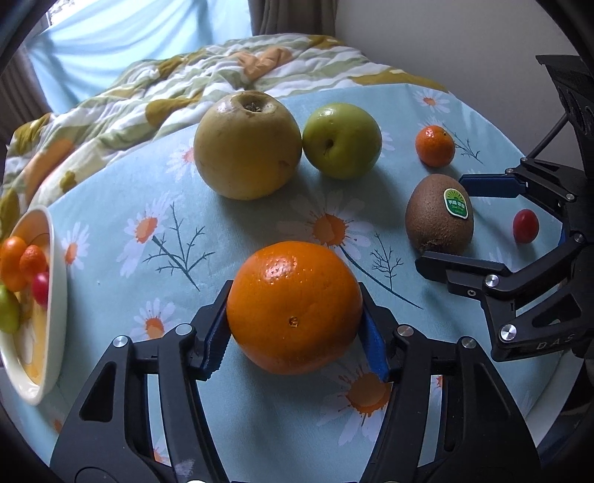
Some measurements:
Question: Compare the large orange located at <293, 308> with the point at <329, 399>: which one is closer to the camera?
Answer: large orange located at <293, 308>

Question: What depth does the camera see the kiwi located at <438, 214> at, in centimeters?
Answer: 11.1

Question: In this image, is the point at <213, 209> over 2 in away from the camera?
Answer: Yes.

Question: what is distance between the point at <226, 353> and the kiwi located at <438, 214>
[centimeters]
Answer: 14.2

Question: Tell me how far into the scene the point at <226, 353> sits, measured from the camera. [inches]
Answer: 4.3

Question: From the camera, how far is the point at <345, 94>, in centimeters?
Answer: 22.3

